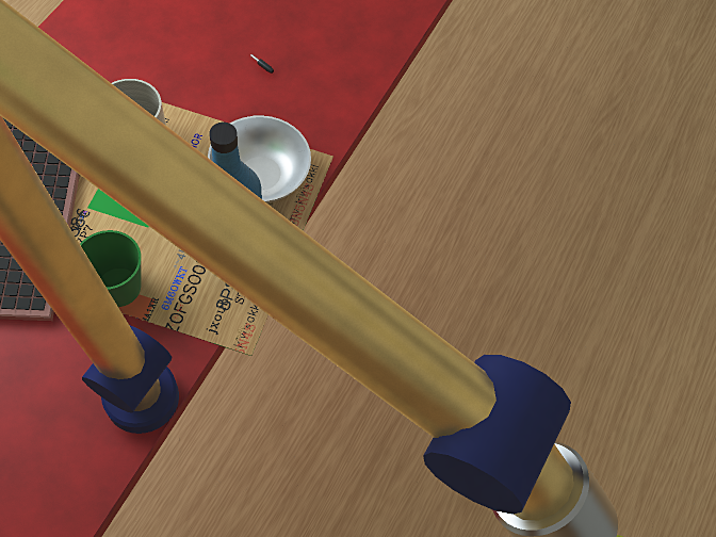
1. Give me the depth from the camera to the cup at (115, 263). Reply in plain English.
From the lens, the cup at (115, 263) is about 3.9 feet away.
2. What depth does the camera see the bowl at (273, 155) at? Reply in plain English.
The camera sees the bowl at (273, 155) at a depth of 4.3 feet.
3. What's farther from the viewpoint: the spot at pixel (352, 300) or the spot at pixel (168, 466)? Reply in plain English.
Seen from the camera, of the spot at pixel (352, 300) and the spot at pixel (168, 466) the further one is the spot at pixel (168, 466).
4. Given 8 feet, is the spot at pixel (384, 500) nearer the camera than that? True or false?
true
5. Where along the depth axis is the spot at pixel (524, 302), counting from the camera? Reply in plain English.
As far as I can tell, the spot at pixel (524, 302) is 6.9 feet from the camera.
